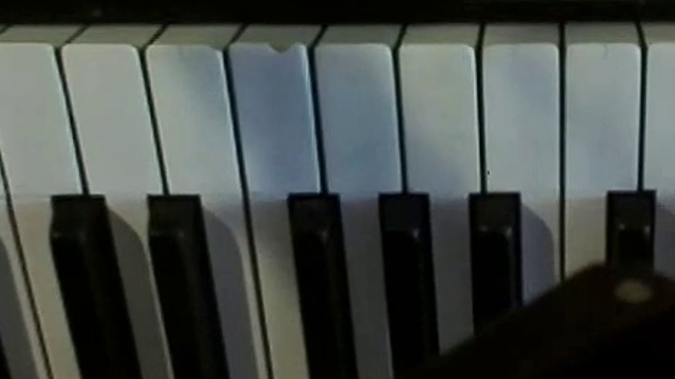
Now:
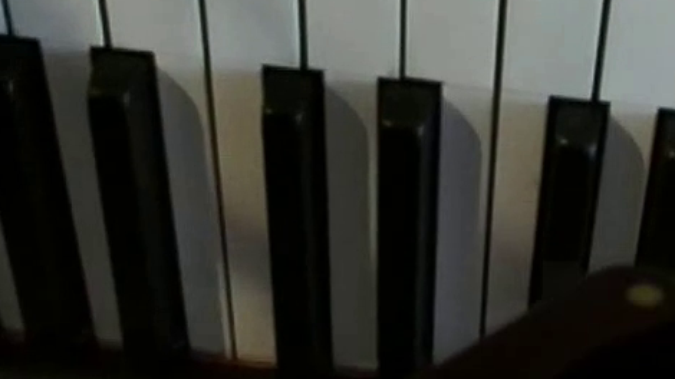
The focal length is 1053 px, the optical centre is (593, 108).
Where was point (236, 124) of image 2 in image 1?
[585, 241]
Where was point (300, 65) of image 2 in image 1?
[637, 188]
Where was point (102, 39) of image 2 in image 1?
[479, 187]
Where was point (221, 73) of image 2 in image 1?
[574, 203]
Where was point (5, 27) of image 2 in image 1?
[401, 187]
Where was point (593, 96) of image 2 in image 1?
out of view
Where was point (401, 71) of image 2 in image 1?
out of view
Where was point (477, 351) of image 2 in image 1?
on the gripper
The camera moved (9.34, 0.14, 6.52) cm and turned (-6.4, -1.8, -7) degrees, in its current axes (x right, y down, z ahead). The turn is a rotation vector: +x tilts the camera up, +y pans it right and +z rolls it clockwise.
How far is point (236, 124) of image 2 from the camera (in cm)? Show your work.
In image 1: (585, 241)
Lens distortion: small
Corrected for the turn = (585, 241) rotated by (6.4, 1.8, 7) degrees = (609, 123)
Shift in x = 609 - 236 = 373 px
Pixels from centre = 609 - 593 = 16 px
Depth = (focal length * move right - pixels from centre * move ahead) / shift = (1053 * 9.34 - 16 * 6.52) / 373 = (9835.02 - 104.32) / 373 = 9730.7 / 373 = 26.1 cm
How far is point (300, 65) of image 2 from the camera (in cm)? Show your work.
In image 1: (637, 188)
Lens distortion: small
Corrected for the turn = (637, 188) rotated by (6.4, 1.8, 7) degrees = (667, 77)
Shift in x = 667 - 300 = 367 px
Pixels from centre = 667 - 593 = 74 px
Depth = (focal length * move right - pixels from centre * move ahead) / shift = (1053 * 9.34 - 74 * 6.52) / 367 = (9835.02 - 482.48) / 367 = 9352.54 / 367 = 25.5 cm
